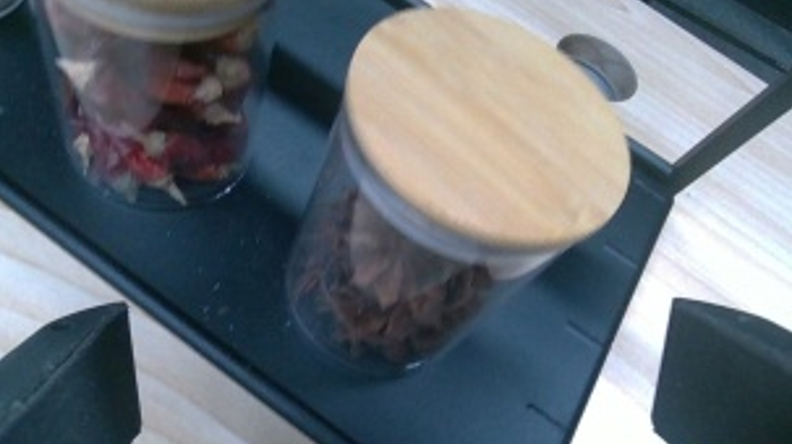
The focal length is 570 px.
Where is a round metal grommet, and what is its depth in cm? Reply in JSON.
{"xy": [597, 61], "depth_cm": 32.7}
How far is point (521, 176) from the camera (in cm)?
12.0
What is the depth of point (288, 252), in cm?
19.8
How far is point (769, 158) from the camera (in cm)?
31.5
